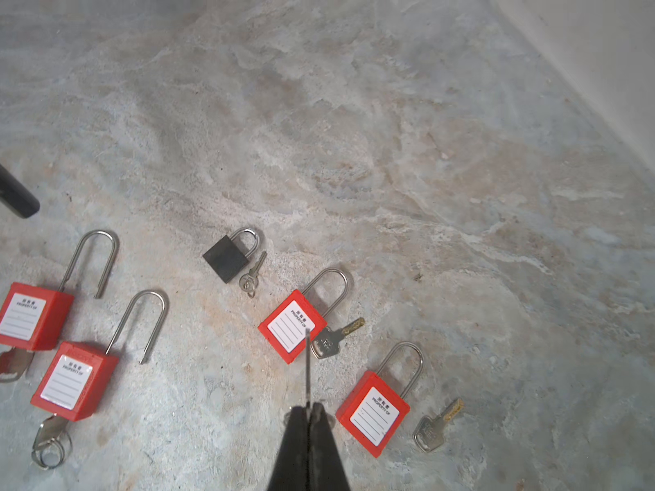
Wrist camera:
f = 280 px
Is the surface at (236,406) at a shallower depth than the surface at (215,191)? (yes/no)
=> Yes
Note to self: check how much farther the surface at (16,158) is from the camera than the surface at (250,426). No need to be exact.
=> 0.03 m
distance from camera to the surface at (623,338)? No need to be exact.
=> 0.28 m
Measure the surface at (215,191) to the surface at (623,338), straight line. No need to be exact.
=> 0.41 m
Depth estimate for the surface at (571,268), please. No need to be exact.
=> 0.30 m
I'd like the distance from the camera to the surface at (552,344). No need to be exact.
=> 0.27 m
